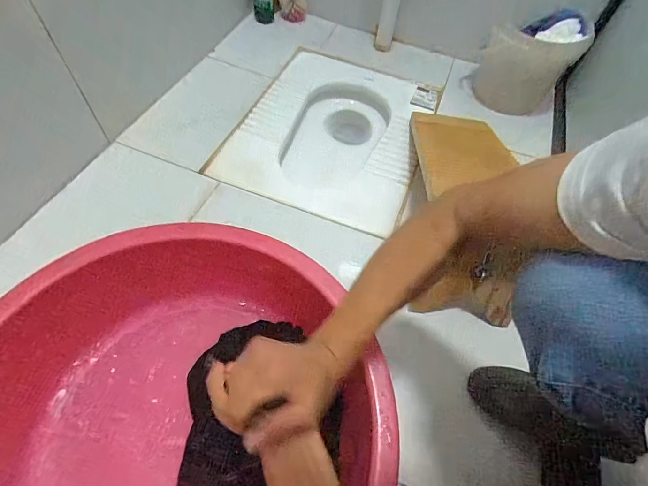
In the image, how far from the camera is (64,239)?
846mm

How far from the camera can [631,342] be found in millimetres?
233

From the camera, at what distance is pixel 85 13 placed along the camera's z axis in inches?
49.06

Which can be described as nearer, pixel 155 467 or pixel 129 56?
pixel 155 467

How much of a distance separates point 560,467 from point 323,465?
412 mm

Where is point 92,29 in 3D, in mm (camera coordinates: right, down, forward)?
(-852, -784, 1307)

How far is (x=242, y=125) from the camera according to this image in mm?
919

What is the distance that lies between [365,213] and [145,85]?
117.7 cm

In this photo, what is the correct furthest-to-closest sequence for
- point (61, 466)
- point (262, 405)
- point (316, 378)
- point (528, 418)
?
point (528, 418)
point (61, 466)
point (316, 378)
point (262, 405)

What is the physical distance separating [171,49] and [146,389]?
127.2 cm

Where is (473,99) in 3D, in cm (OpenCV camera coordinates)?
(43.5, -41.9, 103.5)

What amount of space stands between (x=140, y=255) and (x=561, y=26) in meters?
1.131

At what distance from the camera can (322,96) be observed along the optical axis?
1.023m

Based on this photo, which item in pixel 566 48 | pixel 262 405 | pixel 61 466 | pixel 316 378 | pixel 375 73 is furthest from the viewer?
pixel 375 73

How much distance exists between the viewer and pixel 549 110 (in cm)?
105.3

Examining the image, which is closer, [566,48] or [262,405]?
[262,405]

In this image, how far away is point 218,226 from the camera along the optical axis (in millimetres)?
549

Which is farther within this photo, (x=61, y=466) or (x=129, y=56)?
(x=129, y=56)

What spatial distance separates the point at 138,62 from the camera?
1396 mm

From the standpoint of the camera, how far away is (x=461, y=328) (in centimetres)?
65.7

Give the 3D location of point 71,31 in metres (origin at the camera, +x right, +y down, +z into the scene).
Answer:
(-0.913, -0.765, 1.287)

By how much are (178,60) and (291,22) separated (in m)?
0.473

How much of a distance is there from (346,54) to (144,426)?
1.067 metres
